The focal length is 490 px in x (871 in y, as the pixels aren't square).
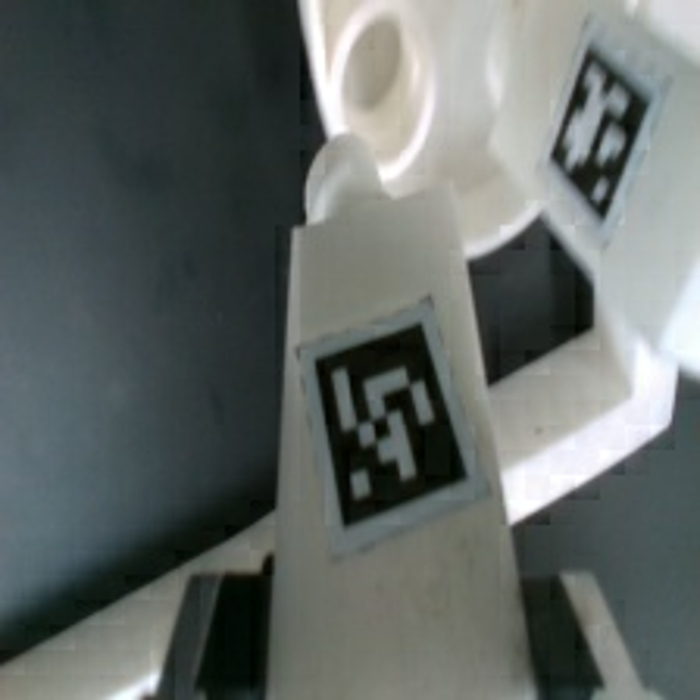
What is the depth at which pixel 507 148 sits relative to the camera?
0.15 m

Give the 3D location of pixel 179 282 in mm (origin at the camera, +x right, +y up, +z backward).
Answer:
(-67, 13, -189)

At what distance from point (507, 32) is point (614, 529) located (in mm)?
193

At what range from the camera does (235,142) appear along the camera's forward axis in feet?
0.57

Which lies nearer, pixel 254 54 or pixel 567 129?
pixel 567 129

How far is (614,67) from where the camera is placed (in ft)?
0.41

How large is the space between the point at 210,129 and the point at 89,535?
0.404 feet

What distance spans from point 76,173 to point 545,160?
0.499ft

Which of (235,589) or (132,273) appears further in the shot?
(132,273)

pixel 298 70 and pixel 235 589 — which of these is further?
pixel 298 70

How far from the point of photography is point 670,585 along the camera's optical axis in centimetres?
31.5

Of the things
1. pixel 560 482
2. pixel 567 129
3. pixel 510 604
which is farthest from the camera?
pixel 560 482

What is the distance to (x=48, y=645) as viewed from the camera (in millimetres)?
234

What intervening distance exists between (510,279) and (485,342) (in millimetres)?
20

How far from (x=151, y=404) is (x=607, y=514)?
0.24m

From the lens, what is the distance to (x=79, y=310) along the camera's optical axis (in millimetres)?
185

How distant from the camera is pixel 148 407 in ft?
0.67

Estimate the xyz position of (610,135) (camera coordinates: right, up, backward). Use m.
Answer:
(0.065, 0.030, -0.126)

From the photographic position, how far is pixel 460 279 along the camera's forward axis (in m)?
0.09

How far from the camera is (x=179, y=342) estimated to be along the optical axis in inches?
7.76

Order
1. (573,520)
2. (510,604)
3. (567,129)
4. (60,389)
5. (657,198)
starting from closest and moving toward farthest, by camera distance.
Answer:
(510,604) → (657,198) → (567,129) → (60,389) → (573,520)

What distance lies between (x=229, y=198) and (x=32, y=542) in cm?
12.8

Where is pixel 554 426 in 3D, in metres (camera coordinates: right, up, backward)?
(0.085, -0.020, -0.211)
